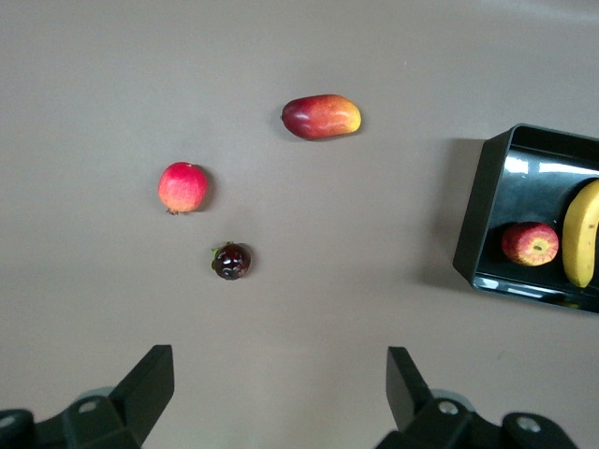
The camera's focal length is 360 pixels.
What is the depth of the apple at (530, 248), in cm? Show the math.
Actual size ≈ 6.8 cm
Opposite edges: (530, 222), (530, 266)
Size in pixels = 266 - 222 = 44 px
Distance = focal length · actual size / size in pixels = 360 · 6.8 / 44 = 55.6 cm
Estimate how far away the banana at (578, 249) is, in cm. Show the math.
Actual size ≈ 16.1 cm
Opposite edges: (575, 285), (584, 186)
Size in pixels = √((584 - 575)² + (285 - 186)²) = 99 px
Distance = focal length · actual size / size in pixels = 360 · 16.1 / 99 = 58.5 cm
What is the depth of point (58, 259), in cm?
64.9
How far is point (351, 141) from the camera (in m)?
0.60
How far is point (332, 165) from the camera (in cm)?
60.7
